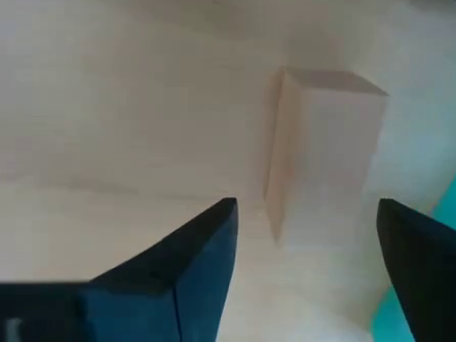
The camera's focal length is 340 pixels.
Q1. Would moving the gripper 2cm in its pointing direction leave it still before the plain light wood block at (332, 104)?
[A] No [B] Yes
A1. A

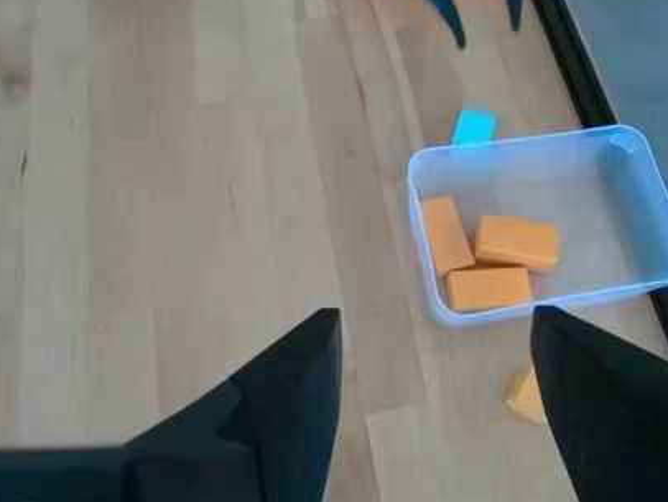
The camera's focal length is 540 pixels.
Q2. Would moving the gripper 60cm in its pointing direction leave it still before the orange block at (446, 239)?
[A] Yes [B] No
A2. B

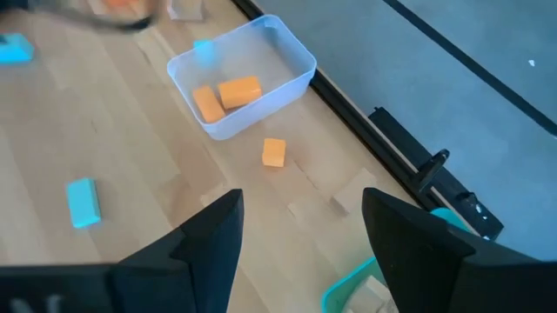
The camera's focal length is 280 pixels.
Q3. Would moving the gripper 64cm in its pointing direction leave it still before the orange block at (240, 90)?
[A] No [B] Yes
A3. A

